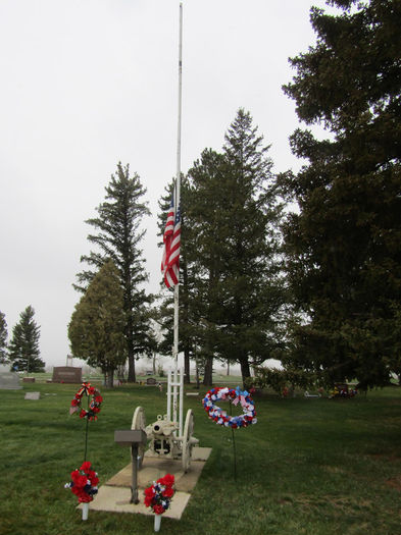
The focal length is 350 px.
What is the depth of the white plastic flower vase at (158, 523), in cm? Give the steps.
Edges: (158, 514), (157, 532)
True size ≈ 23.9 cm
Size in the image = √((158 - 157)² + (532 - 514)²) = 18 px
Depth = focal length × true size / size in the image = 350 × 23.9 / 18 = 464.7 cm
